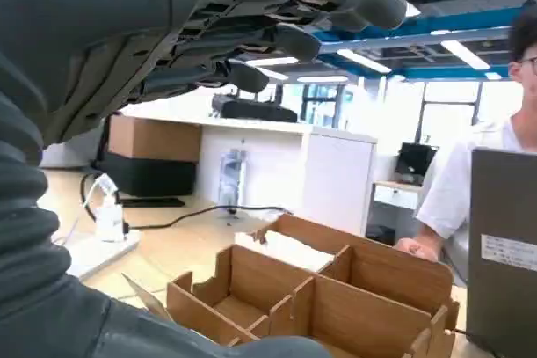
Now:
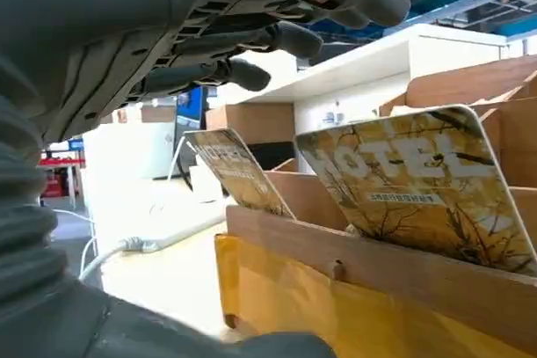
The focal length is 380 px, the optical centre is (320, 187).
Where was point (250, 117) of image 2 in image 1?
[158, 135]
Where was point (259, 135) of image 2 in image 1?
[166, 152]
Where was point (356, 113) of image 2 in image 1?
[259, 156]
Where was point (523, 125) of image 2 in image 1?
[323, 290]
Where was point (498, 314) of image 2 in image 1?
out of view
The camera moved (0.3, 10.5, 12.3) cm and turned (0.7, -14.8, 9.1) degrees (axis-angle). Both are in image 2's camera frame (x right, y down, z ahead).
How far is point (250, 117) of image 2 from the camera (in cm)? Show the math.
Same point in image 1: (158, 135)
Lens distortion: small
Corrected for the turn = (158, 135) rotated by (-0.7, 14.8, -9.1) degrees = (259, 160)
Disparity in y = 160 − 117 = 43 px
Pixels from centre = 160 − 187 = -27 px
Depth = (focal length × move down − pixels from centre × move ahead) ÷ disparity = (380 × 10.5 − (-27) × 12.3) ÷ 43 = (3990 − (-332.1)) ÷ 43 = 4322.1 ÷ 43 = 100.5 cm
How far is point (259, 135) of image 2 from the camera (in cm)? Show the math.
Same point in image 1: (166, 152)
Lens distortion: small
Corrected for the turn = (166, 152) rotated by (-0.7, 14.8, -9.1) degrees = (268, 175)
Disparity in y = 175 − 135 = 40 px
Pixels from centre = 175 − 187 = -12 px
Depth = (focal length × move down − pixels from centre × move ahead) ÷ disparity = (380 × 10.5 − (-12) × 12.3) ÷ 40 = (3990 − (-147.6)) ÷ 40 = 4137.6 ÷ 40 = 103.4 cm
